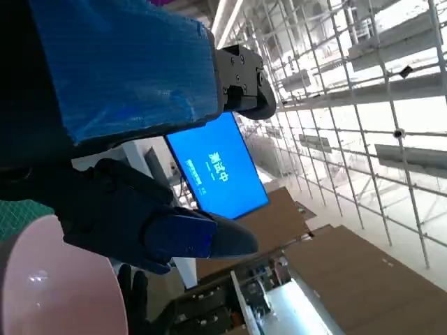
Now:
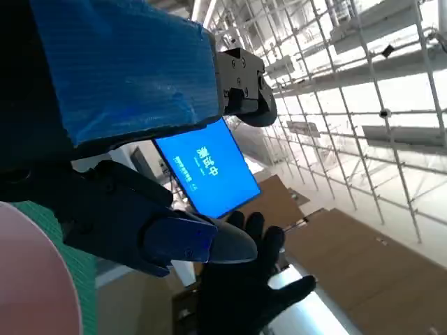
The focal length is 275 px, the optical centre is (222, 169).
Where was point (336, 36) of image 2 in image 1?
[354, 54]
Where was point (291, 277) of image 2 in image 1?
[292, 290]
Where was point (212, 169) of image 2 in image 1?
[223, 175]
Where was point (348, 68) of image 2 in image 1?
[364, 85]
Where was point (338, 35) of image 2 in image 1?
[356, 53]
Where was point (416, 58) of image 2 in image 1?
[435, 81]
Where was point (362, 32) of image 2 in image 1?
[380, 51]
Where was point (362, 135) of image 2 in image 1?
[375, 153]
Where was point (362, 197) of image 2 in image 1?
[370, 217]
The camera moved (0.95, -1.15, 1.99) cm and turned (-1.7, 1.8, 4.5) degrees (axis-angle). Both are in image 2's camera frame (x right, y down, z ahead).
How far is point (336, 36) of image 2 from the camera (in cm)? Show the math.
Same point in image 1: (354, 54)
Lens distortion: small
Without the rotation = (354, 54) rotated by (1.7, -1.8, -4.5) degrees = (336, 36)
Disparity in x = 336 − 336 = 0 px, too small to triangulate
Depth ≈ 318.7 cm
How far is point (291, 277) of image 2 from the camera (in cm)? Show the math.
Same point in image 1: (292, 290)
Lens distortion: small
Without the rotation = (292, 290) rotated by (1.7, -1.8, -4.5) degrees = (291, 274)
Disparity in y = 274 − 277 = -3 px, too small to triangulate
Depth ≈ 342.7 cm
